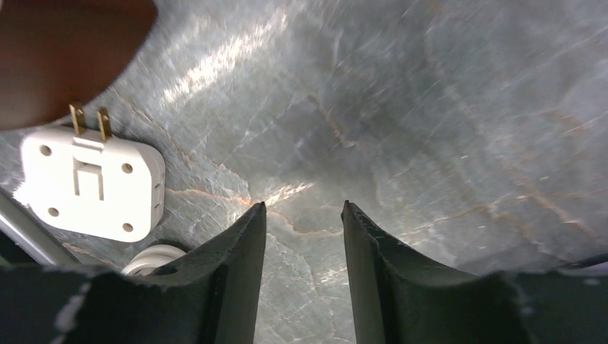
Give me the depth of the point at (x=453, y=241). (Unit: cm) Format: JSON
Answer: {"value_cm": 18.3}
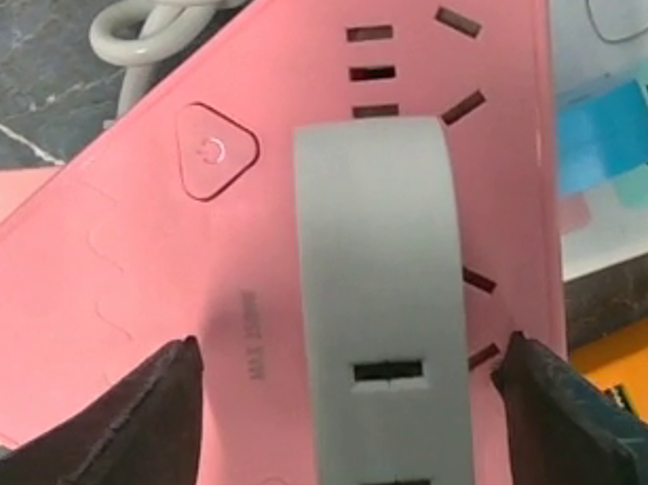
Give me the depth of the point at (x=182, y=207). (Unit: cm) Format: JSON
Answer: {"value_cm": 15.5}
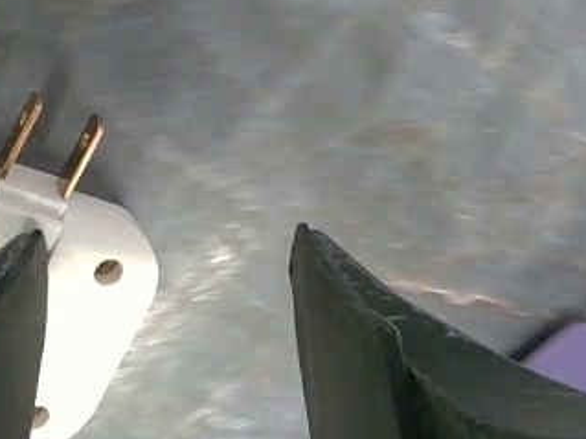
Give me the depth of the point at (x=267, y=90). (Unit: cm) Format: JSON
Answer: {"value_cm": 17.1}
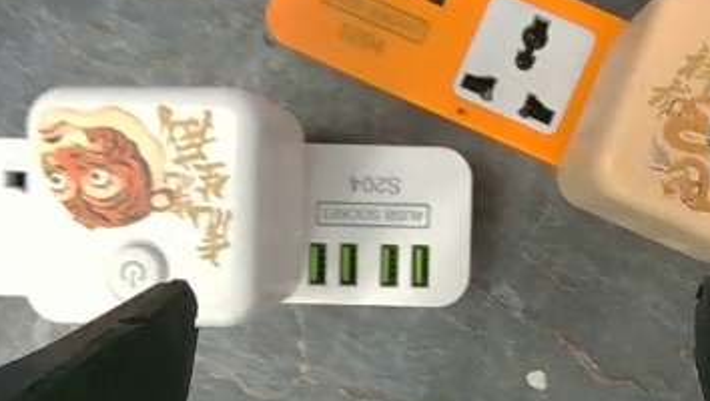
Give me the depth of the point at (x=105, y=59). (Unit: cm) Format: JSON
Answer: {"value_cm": 30.4}
